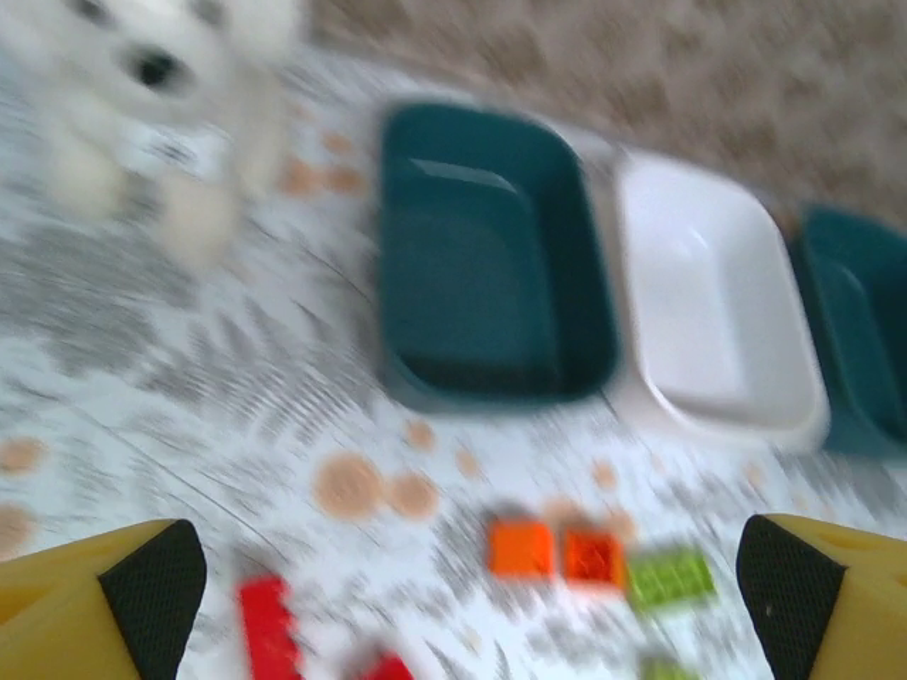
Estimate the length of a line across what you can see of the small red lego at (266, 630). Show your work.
Real span ≈ 2.4 cm
Edges: (245, 635), (294, 625)
Span in the image = sqrt((294 - 245)^2 + (635 - 625)^2) = 50 px
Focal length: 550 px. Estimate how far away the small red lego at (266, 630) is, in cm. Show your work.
Distance from the camera = focal length * real span / span in the image = 550 * 2.4 / 50 = 26.4 cm
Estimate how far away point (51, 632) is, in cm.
6.2
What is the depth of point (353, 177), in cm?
44.2
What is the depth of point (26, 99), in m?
0.381
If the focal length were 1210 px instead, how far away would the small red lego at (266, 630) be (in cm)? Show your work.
Distance from the camera = focal length * real span / span in the image = 1210 * 2.4 / 50 = 58.1 cm
